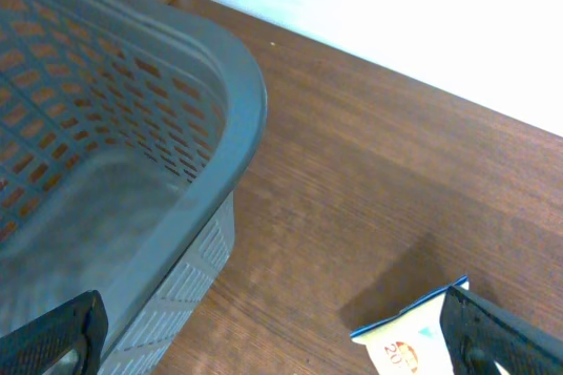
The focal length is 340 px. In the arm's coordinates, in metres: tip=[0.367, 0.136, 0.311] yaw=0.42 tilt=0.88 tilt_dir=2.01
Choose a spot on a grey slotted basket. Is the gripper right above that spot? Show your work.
Grey slotted basket: at (245, 97)
Spot straight below the gripper: (284, 332)
Offset right in the picture ≈ -0.017 m
Offset up in the picture ≈ 0.103 m
Picture right, in the arm's axes = (cos(yaw), sin(yaw)) = (cos(0.42), sin(0.42)) = (0.913, 0.408)
Picture up, in the arm's axes = (-sin(yaw), cos(yaw)) = (-0.408, 0.913)
Move = offset right × picture right + offset up × picture up = -0.017 × (0.913, 0.408) + 0.103 × (-0.408, 0.913) = (-0.058, 0.087) m
New position = tip + move = (0.367, 0.136) + (-0.058, 0.087) = (0.309, 0.223) m
Distance to move = √((-0.058)² + 0.087²) = 0.105 m
Lined up (within 0.02 m)? 0.105 ≥ 0.02, so no
